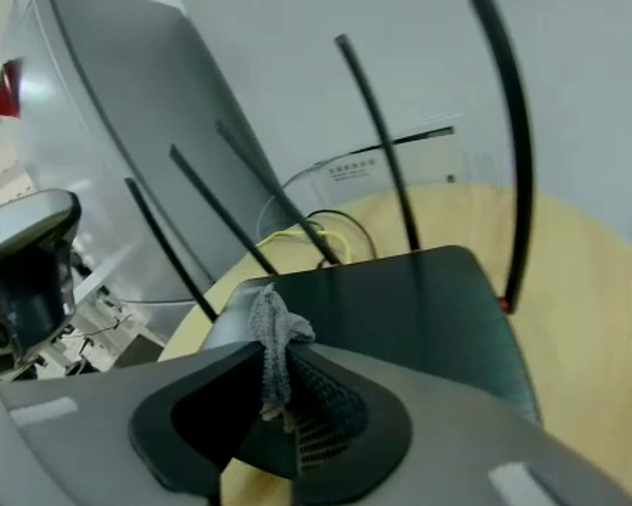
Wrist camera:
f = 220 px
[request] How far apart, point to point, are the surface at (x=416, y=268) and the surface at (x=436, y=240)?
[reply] 0.104 m
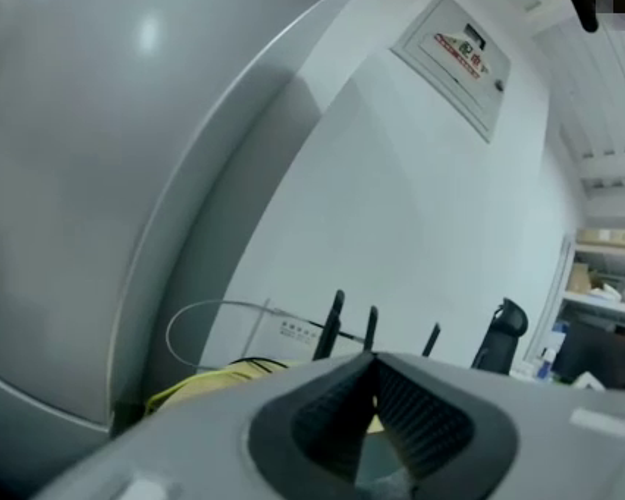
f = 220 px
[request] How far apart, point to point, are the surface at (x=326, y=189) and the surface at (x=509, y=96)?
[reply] 0.857 m
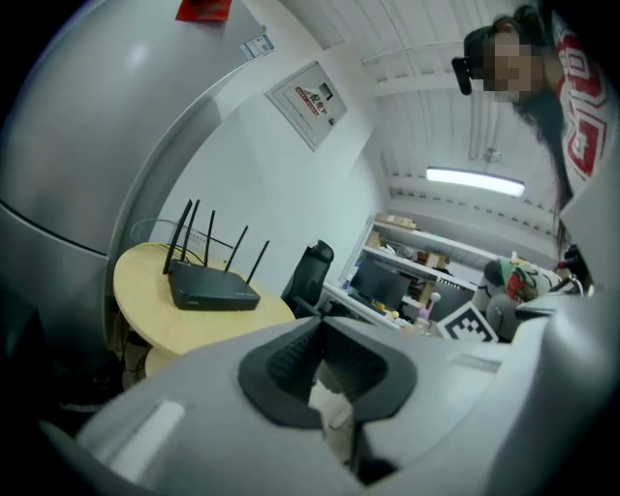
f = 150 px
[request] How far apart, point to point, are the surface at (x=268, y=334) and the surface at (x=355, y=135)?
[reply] 1.374 m
